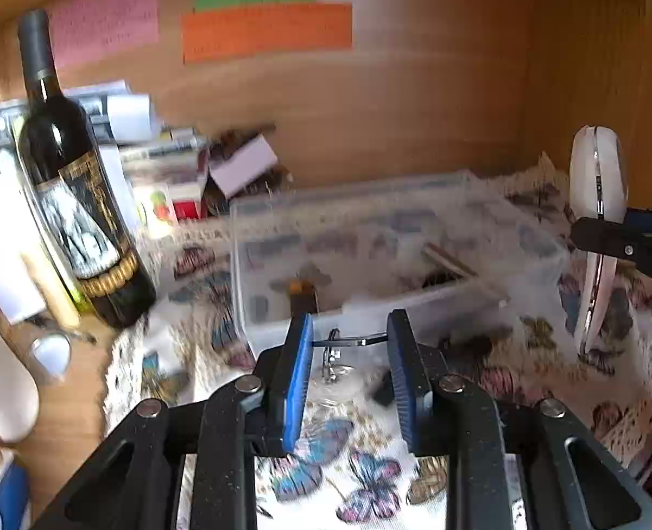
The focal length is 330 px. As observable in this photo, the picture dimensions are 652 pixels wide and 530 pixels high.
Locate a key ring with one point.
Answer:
(331, 349)

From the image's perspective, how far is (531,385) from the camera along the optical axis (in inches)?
8.39

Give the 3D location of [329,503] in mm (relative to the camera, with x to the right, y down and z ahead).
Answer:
(-1, 144, 164)

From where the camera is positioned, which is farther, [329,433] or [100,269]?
[100,269]

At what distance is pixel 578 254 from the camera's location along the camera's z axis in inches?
12.77

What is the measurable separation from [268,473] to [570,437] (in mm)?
184

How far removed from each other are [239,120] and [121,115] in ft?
0.565

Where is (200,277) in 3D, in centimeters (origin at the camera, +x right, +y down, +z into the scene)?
(-12.3, 1.3, 31.3)

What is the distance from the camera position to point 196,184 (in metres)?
0.309

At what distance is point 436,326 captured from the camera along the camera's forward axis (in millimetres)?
231

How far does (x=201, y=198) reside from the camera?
325 millimetres

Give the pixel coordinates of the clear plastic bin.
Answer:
(379, 256)

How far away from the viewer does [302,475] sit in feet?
0.589

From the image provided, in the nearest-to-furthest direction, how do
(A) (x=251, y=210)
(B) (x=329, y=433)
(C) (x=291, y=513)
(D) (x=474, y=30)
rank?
(C) (x=291, y=513) < (B) (x=329, y=433) < (A) (x=251, y=210) < (D) (x=474, y=30)

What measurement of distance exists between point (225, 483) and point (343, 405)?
0.181 meters

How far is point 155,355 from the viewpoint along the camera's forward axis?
24.9 cm

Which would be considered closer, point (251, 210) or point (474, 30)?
point (251, 210)

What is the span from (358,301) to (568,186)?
37.7 centimetres

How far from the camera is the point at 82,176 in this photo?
0.645ft
